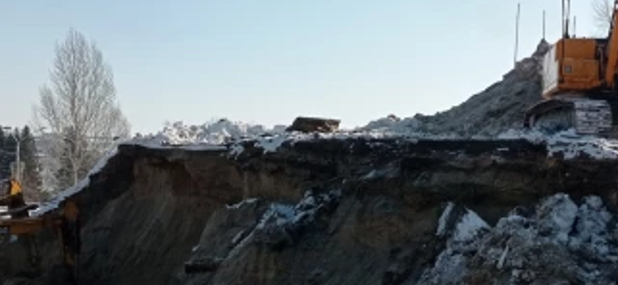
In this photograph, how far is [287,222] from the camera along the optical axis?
37.2ft

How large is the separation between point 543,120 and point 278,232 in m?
5.40

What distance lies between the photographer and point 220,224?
13063 mm

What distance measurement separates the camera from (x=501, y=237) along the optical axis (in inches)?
356

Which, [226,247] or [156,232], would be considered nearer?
[226,247]

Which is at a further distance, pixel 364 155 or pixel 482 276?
pixel 364 155

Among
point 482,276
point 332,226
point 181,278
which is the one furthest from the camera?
point 181,278

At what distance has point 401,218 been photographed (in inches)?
409

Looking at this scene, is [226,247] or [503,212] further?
[226,247]

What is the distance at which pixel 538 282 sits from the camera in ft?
27.1

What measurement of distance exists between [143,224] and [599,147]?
27.6ft

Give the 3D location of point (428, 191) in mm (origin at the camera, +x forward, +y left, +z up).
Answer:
(10307, -1308, -538)

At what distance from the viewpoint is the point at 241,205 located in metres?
13.0

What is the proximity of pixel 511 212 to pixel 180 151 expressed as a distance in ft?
21.6

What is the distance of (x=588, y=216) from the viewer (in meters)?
8.96

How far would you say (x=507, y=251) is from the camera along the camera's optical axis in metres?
8.79

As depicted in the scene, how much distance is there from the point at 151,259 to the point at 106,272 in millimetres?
1000

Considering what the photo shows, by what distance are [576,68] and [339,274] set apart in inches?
215

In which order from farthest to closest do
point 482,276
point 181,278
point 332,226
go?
point 181,278, point 332,226, point 482,276

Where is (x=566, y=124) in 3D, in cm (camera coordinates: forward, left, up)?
(1329, -367, 26)

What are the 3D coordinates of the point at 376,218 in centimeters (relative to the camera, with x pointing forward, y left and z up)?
(1060, -76, -85)

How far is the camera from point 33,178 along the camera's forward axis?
48.5 metres

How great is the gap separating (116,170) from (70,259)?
81.5 inches
